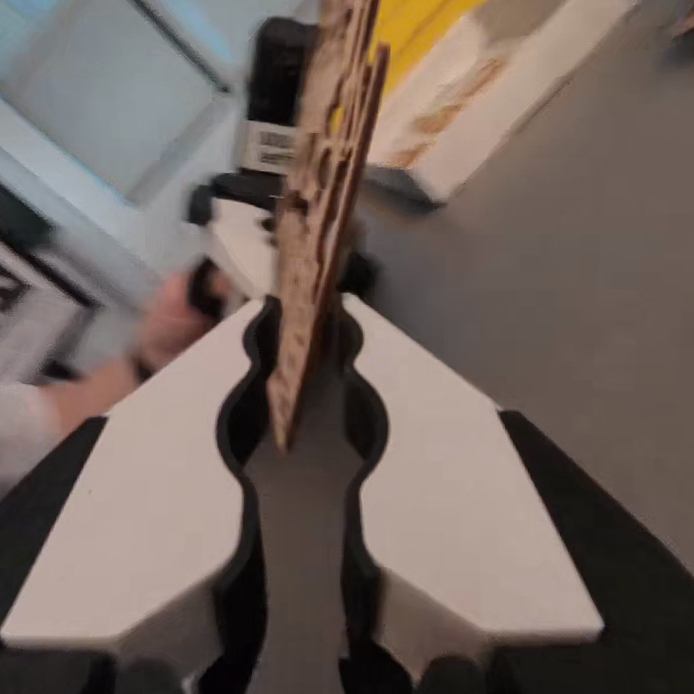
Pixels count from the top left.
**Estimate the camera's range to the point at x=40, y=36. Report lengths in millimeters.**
I'd estimate 2508 mm.

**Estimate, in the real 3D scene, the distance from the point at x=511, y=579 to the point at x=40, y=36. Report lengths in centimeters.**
roughly 311.4 cm

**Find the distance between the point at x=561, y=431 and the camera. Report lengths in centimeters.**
Somewhere near 20.9 cm.

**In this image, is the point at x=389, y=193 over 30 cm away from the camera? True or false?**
True

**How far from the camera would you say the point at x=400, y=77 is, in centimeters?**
About 53.7 cm.

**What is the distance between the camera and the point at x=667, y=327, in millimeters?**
207 mm from the camera.

